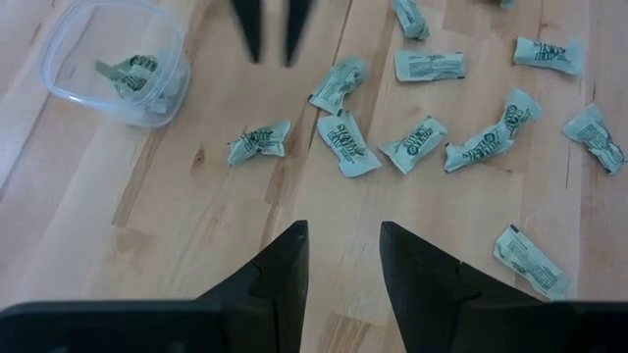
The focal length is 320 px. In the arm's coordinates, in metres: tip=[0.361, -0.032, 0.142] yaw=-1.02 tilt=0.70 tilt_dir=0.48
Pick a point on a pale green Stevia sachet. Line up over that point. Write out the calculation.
Pale green Stevia sachet: pixel (406, 150)
Spot straight below the gripper: (321, 266)
Gap right in the image ≈ 0.067 m
Gap up in the image ≈ 0.086 m
Image right, in the arm's axes = (cos(yaw), sin(yaw)) = (cos(-1.02), sin(-1.02)) = (0.523, -0.852)
Image up, in the arm's axes = (-sin(yaw), cos(yaw)) = (0.852, 0.523)
Move = gap right × image right + gap up × image up = 0.067 × (0.523, -0.852) + 0.086 × (0.852, 0.523) = (0.108, -0.012) m
Target = tip + move = (0.361, -0.032) + (0.108, -0.012) = (0.469, -0.044) m
Distance to move = √(0.108² + (-0.012)²) = 0.109 m
Already lined up (within 0.02 m)? 0.109 ≥ 0.02, so no
